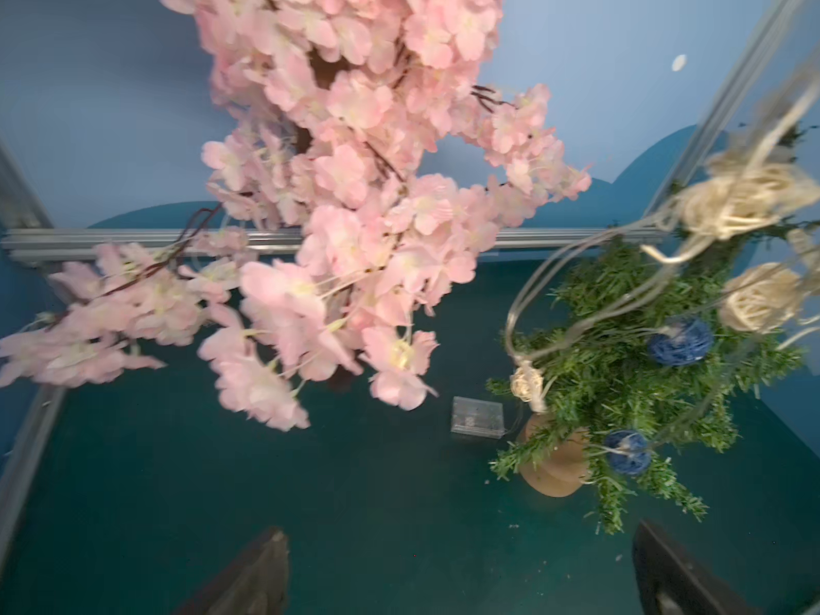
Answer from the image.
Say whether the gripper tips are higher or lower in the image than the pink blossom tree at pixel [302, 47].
lower
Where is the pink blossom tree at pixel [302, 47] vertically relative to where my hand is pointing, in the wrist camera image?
up 6 in
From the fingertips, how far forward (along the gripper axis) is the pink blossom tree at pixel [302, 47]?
9 in
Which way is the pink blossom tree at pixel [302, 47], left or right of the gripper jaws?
left
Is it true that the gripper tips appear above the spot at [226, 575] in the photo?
yes
